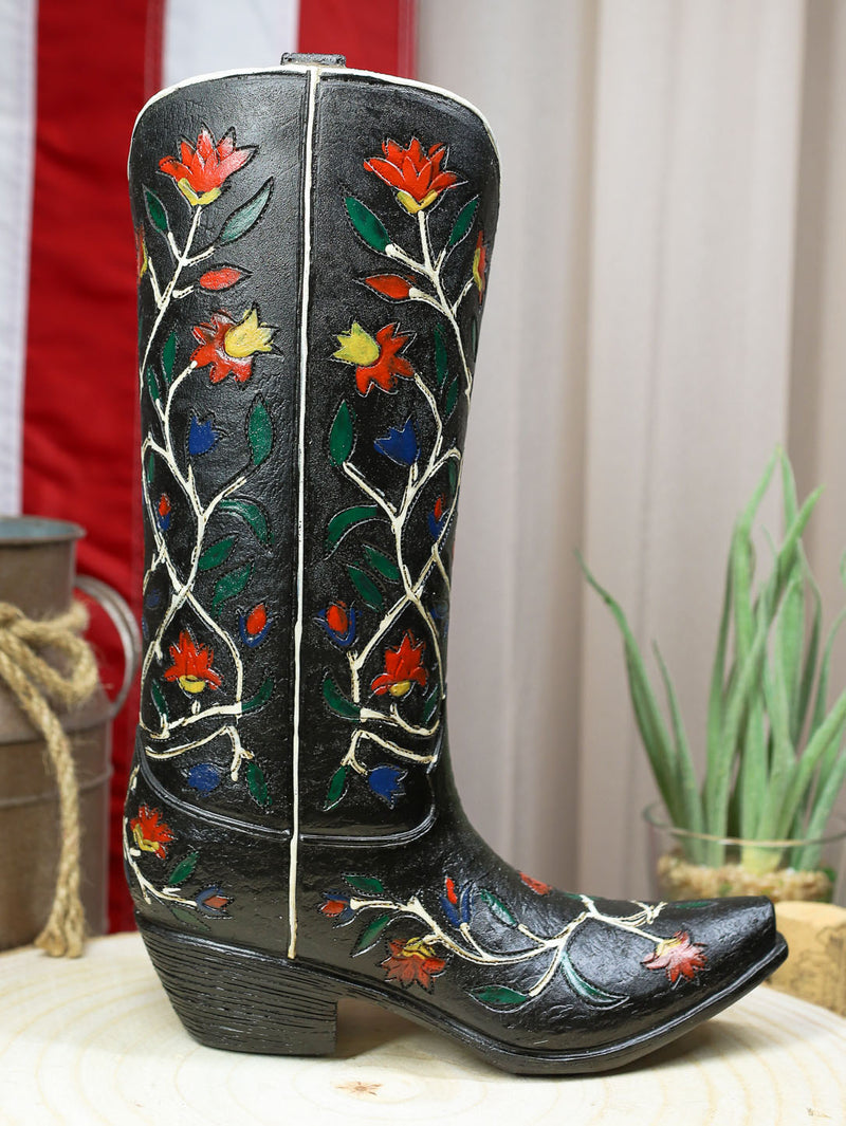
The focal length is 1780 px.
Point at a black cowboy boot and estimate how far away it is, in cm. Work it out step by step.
Pixel: (345, 601)
Opposite edges: (242, 80), (416, 1018)
Apparent span = sqrt((416 - 242)^2 + (1018 - 80)^2) = 954 px
Real span ≈ 24.1 cm
Depth = focal length * real span / apparent span = 1780 * 24.1 / 954 = 45.0 cm
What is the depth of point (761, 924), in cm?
46.5
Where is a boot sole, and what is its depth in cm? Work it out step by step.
Pixel: (313, 995)
Opposite edges: (165, 986), (759, 982)
Apparent span = sqrt((759 - 165)^2 + (986 - 982)^2) = 594 px
Real span ≈ 15.4 cm
Depth = focal length * real span / apparent span = 1780 * 15.4 / 594 = 46.1 cm
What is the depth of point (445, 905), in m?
0.459
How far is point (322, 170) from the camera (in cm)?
43.5
